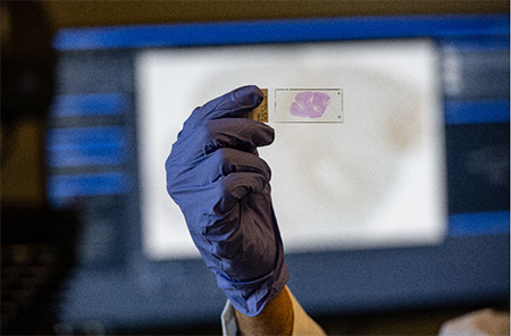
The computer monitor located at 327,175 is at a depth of 77.3 cm.
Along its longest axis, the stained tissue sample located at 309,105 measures 3.1 cm.
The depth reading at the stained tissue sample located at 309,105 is 53.2 cm.
